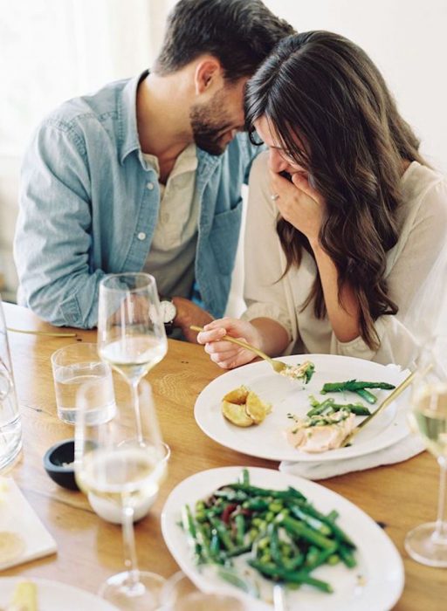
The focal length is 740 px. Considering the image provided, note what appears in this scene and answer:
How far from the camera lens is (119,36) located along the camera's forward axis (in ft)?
9.41

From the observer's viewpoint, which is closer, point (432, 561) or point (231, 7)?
point (432, 561)

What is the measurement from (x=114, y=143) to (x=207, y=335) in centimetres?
71

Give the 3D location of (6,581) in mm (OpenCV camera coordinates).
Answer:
(-260, 331, 886)

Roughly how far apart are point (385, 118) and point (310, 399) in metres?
0.69

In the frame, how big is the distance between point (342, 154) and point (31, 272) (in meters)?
0.84

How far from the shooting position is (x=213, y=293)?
2.29 m

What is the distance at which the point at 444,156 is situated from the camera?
2.36 meters

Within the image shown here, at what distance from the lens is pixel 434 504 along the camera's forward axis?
3.41 ft

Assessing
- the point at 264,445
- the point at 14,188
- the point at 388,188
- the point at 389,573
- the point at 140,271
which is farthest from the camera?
the point at 14,188

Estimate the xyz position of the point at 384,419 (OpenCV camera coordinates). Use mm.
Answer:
(267, 189, 1227)

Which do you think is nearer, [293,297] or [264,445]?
[264,445]

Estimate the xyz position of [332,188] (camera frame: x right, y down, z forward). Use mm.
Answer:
(238, -255, 1621)

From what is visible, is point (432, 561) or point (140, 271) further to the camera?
point (140, 271)

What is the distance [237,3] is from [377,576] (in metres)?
1.44

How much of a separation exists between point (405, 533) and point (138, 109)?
1.44 m

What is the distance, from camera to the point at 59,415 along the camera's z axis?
1.30 m

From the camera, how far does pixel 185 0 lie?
73.4 inches

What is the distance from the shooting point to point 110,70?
292cm

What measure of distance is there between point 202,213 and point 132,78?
0.42 meters

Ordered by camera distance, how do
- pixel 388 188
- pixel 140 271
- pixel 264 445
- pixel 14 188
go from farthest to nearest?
pixel 14 188 → pixel 140 271 → pixel 388 188 → pixel 264 445

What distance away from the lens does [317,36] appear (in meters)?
1.55

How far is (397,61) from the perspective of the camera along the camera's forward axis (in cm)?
233
